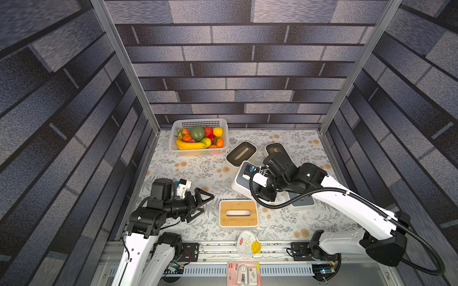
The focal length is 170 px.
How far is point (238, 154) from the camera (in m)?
1.021
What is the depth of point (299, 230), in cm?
81.7
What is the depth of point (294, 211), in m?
0.869
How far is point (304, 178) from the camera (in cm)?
46.9
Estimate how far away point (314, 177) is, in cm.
46.9
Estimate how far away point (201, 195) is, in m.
0.926
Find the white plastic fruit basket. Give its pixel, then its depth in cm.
(189, 136), 110.0 cm
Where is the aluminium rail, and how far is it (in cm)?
(271, 248), 78.1 cm
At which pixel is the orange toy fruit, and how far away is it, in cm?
(220, 142), 108.5 cm
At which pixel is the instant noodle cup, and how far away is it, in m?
(248, 246), 0.691 m
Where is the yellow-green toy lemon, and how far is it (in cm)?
(206, 140), 106.1 cm
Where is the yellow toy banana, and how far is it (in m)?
(181, 145), 1.020 m
